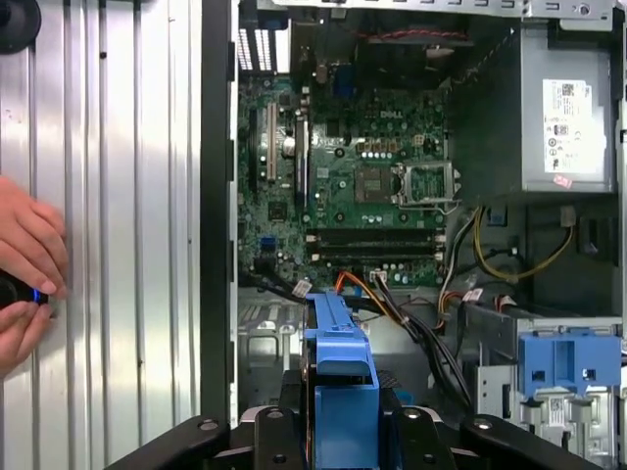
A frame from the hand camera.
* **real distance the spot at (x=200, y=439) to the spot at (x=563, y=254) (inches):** 16.4
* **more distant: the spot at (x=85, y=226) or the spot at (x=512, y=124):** spot at (x=85, y=226)
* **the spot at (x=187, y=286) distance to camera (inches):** 17.9
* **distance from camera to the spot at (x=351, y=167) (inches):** 17.8
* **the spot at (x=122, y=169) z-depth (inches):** 17.9
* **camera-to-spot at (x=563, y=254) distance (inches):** 15.7
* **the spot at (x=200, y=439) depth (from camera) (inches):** 3.9
